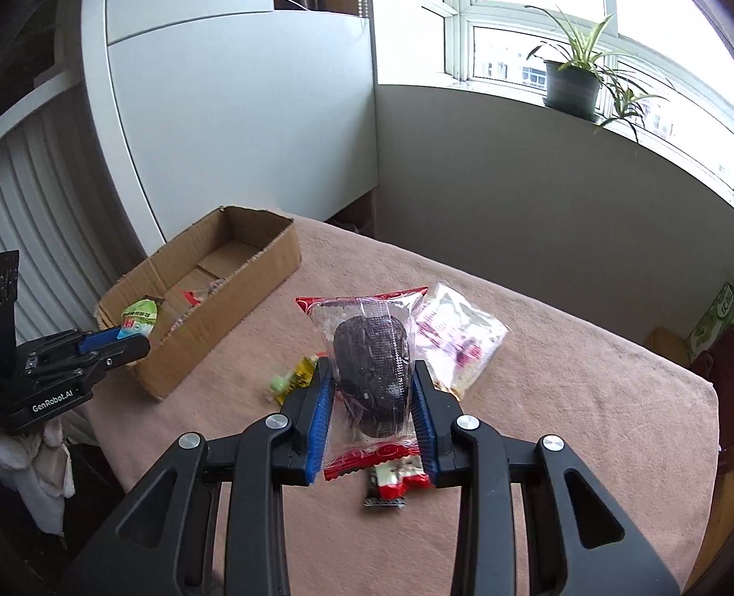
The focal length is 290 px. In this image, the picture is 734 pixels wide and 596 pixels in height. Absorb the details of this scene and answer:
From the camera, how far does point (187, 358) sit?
0.248 metres

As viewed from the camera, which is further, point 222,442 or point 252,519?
point 222,442

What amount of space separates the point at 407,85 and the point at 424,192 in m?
0.304

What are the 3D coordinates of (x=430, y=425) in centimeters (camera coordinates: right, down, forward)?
(1.8, 3.7, 7.7)

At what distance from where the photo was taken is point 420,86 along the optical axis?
0.567 meters

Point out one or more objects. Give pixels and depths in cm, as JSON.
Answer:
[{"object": "bread", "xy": [461, 339], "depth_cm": 23.7}, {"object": "table", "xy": [578, 419], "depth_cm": 19.9}, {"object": "potted plant", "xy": [572, 84], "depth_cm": 36.4}, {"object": "red packet", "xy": [394, 481], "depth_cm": 17.4}, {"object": "dark cake", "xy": [370, 367], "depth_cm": 9.3}]

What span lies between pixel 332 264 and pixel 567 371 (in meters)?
0.304

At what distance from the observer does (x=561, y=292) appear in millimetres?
683

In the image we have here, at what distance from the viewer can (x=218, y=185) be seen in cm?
42.5

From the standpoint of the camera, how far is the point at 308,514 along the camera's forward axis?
0.168 meters

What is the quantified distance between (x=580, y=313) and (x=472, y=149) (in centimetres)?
54.6

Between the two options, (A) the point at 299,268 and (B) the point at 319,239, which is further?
(B) the point at 319,239

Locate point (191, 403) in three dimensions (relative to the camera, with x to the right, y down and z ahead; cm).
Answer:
(-17.0, 10.3, 23.2)

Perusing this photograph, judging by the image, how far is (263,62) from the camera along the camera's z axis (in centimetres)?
36.4

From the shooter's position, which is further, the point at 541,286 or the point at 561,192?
the point at 541,286

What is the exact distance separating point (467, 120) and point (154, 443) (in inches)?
31.60

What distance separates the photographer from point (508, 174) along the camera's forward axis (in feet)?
1.942

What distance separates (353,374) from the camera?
0.304 feet
